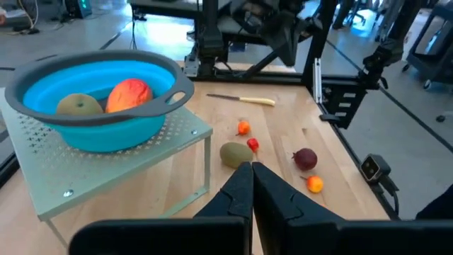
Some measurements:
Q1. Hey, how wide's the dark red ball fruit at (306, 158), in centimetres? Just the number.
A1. 4.6

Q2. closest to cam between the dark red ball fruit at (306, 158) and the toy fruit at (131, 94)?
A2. toy fruit

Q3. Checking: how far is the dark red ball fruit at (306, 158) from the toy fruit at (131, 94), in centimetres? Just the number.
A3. 36.4

